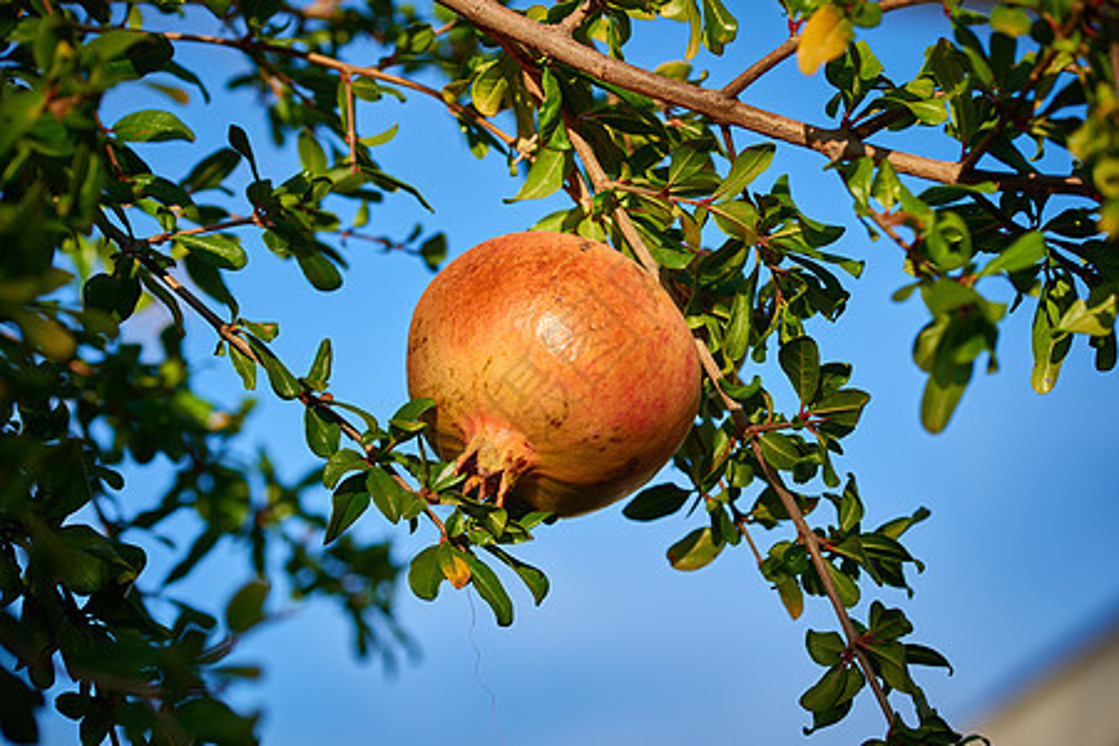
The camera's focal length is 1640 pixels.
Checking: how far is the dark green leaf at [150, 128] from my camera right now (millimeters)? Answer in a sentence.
Relative to the camera, the dark green leaf at [150, 128] sits at a depth of 510 mm.

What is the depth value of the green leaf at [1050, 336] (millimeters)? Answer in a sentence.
The estimated depth of the green leaf at [1050, 336] from the camera is 501 mm.

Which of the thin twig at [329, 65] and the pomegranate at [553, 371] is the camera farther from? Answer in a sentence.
Depth comparison of the thin twig at [329, 65] and the pomegranate at [553, 371]: the farther is the thin twig.

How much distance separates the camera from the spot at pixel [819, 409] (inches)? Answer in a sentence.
Looking through the camera, the spot at pixel [819, 409] is about 20.3 in away.

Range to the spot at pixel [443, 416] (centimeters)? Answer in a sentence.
Relative to the camera, the spot at pixel [443, 416] sits at a depth of 48.4 cm.

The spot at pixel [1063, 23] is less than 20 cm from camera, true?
No

